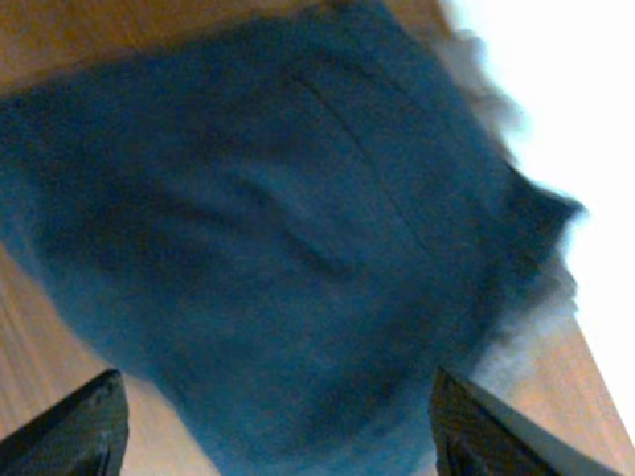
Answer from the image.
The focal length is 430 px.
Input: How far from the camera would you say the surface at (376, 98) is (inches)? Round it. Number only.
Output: 11
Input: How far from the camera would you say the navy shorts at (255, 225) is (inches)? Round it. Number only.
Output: 9
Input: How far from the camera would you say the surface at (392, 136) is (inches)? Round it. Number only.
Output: 11
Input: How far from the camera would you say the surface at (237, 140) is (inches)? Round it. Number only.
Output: 10
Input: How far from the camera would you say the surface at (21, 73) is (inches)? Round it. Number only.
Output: 9
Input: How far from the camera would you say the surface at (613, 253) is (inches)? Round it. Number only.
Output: 14
